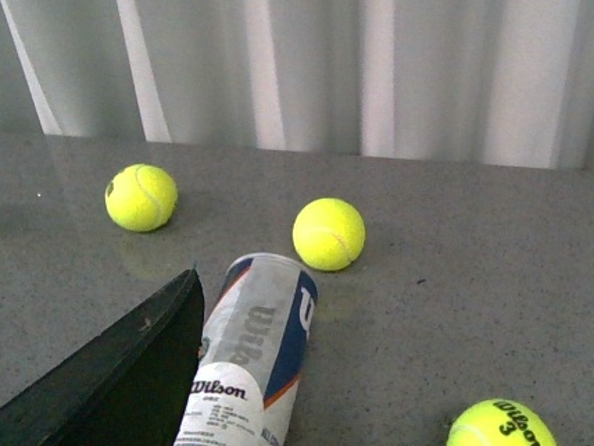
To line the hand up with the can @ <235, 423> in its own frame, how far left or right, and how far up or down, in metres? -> Shift 0.091 metres left and 0.215 metres down.
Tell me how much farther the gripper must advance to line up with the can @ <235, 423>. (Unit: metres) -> Around 0.122 metres forward.
